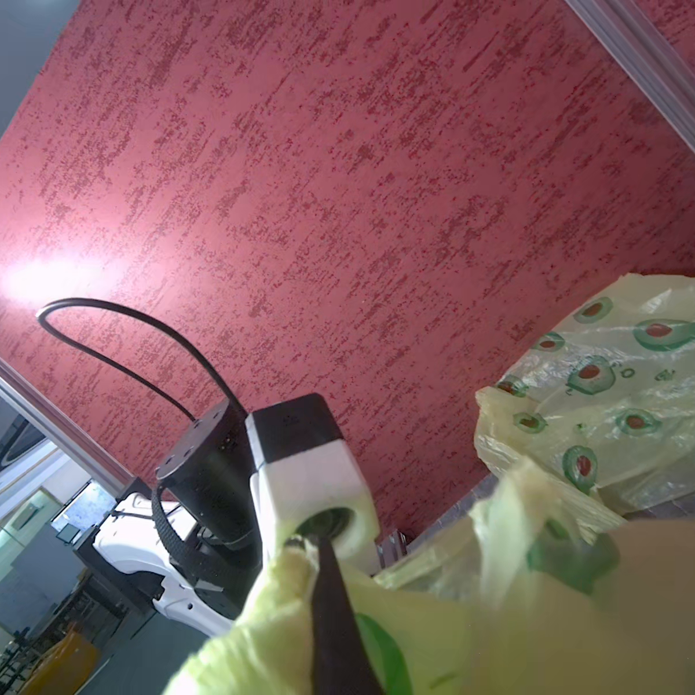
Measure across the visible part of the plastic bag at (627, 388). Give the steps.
Physical span ≈ 26.1 cm
Edges: (583, 305), (683, 493)
Span in pixels = sqrt((683 - 583)^2 + (493 - 305)^2) = 213 px
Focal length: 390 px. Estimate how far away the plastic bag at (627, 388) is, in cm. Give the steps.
Depth = focal length * physical span / span in pixels = 390 * 26.1 / 213 = 47.8 cm
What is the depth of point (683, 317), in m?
0.459
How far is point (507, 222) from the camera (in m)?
0.599
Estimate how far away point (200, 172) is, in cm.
62.0
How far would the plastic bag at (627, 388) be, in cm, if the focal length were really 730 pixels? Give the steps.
Depth = focal length * physical span / span in pixels = 730 * 26.1 / 213 = 89.5 cm
